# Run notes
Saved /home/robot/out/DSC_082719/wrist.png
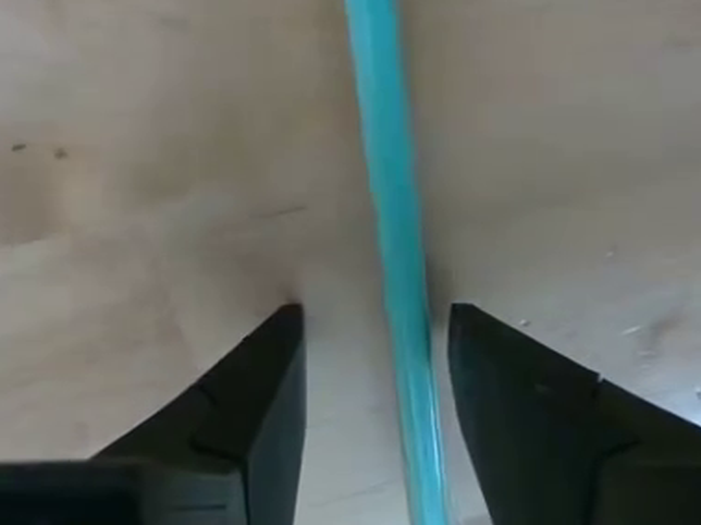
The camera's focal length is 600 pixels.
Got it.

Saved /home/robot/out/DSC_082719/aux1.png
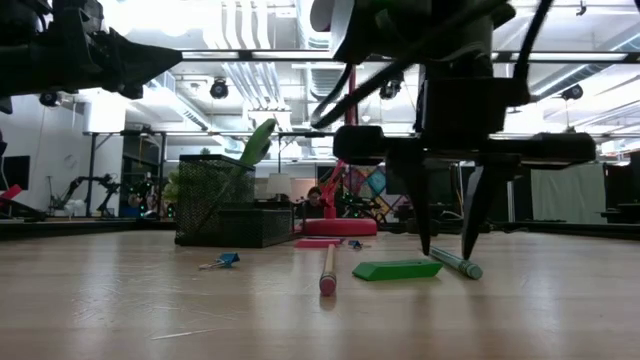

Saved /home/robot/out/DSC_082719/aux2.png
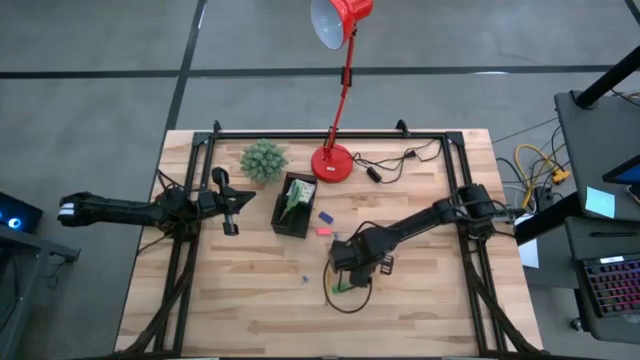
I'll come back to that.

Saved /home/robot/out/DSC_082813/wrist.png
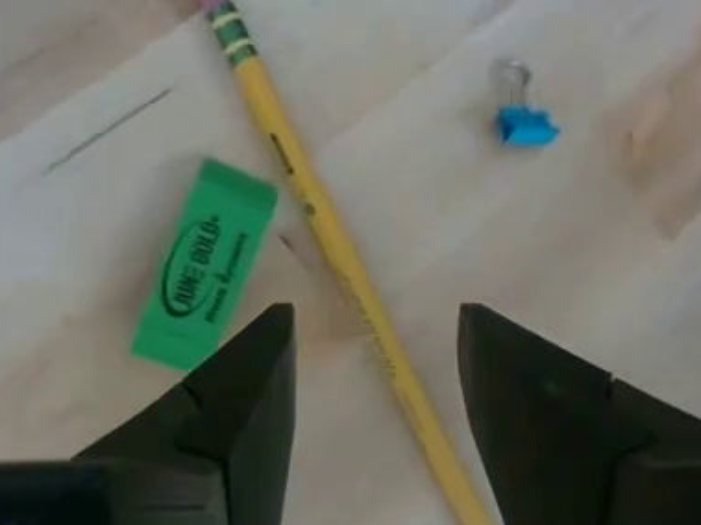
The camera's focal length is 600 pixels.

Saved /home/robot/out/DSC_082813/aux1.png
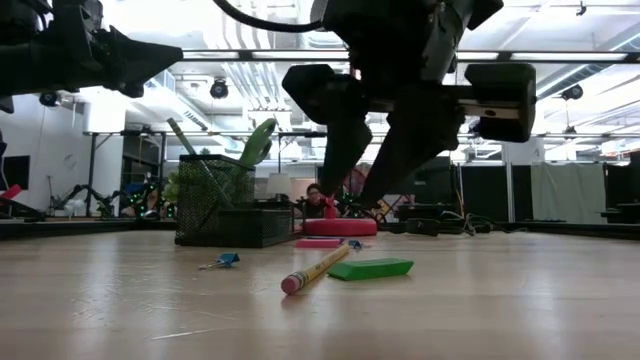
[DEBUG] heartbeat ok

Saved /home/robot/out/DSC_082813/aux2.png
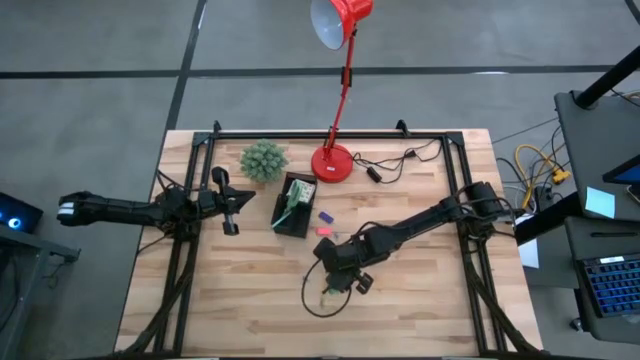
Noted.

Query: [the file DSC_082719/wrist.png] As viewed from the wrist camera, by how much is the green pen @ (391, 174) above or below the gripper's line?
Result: Should be 1.1 in up.
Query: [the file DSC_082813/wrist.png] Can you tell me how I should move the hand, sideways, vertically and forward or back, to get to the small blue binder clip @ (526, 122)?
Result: 1.6 in to the right, 1.0 in up and 2.6 in forward, relative to the hand.
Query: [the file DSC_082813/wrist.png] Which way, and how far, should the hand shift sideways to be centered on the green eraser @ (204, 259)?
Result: That's 1.6 in to the left.
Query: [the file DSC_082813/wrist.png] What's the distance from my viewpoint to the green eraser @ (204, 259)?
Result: 5.4 in, roughly.
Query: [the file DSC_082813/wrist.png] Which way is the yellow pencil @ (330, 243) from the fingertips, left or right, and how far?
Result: Something like 0.4 in to the left.
